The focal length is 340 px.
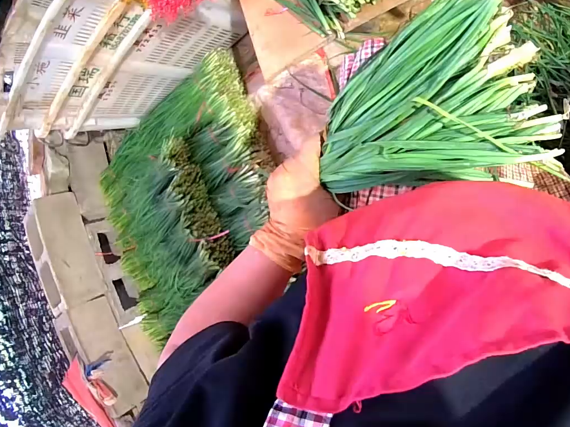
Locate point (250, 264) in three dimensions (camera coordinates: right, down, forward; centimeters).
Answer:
(-3.4, 4.9, 33.0)

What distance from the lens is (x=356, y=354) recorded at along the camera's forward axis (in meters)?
0.142

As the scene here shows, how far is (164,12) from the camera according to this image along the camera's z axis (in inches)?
22.16

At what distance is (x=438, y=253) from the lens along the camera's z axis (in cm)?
16.4

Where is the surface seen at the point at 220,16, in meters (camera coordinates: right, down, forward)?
(-0.190, -0.487, 0.757)

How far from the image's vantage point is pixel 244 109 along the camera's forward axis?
87.2 centimetres

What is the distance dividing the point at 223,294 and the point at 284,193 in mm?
114

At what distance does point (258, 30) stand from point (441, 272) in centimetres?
58.2

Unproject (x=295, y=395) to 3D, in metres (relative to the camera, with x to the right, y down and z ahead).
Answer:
(0.001, 0.079, 0.135)

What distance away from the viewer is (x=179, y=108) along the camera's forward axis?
0.982 meters

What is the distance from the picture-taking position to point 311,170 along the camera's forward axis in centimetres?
32.3

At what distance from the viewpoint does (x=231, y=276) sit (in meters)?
0.335

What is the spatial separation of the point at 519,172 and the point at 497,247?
390 mm

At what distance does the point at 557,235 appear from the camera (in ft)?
0.491

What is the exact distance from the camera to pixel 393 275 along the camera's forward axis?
164 mm

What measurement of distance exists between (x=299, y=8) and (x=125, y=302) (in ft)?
4.257
